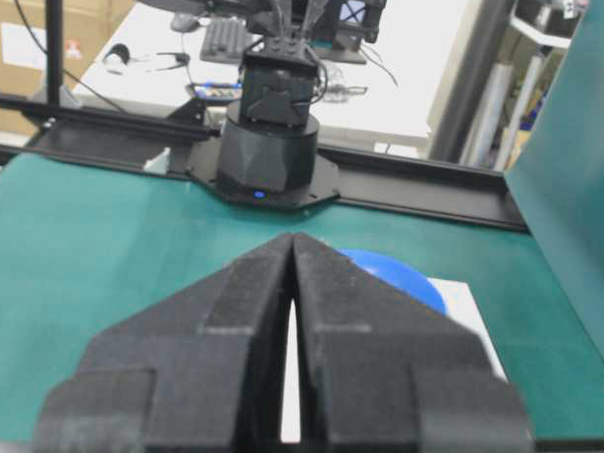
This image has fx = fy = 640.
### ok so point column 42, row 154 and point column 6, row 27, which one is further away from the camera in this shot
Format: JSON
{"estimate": "point column 6, row 27"}

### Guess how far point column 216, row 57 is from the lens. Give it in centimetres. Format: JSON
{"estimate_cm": 119.8}

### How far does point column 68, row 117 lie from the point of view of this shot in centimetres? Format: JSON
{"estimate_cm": 85.7}

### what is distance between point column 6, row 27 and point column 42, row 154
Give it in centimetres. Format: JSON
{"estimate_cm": 148.1}

